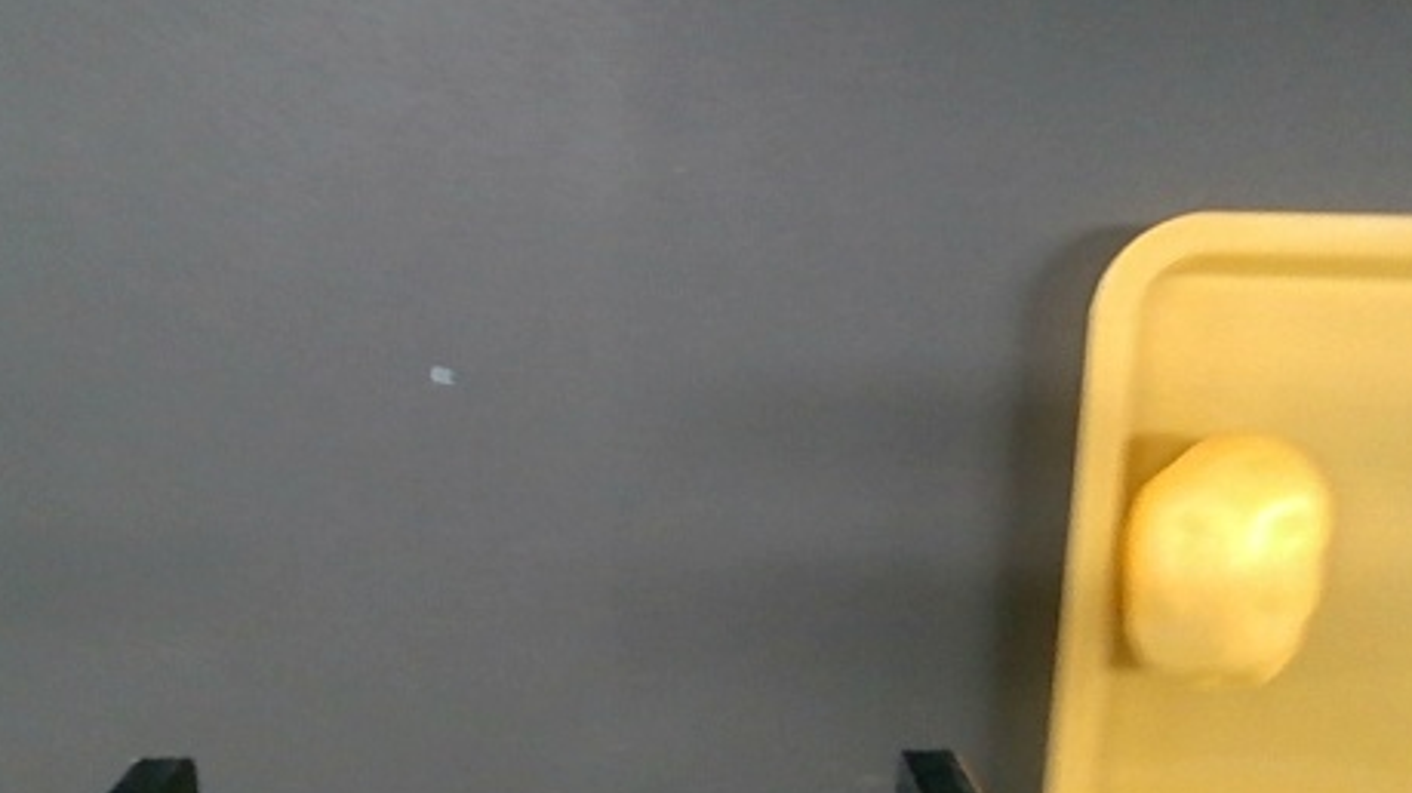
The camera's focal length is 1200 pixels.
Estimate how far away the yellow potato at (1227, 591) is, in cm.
42.0
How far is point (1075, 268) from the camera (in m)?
0.44
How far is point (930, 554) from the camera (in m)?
0.46
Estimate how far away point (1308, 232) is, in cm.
40.5
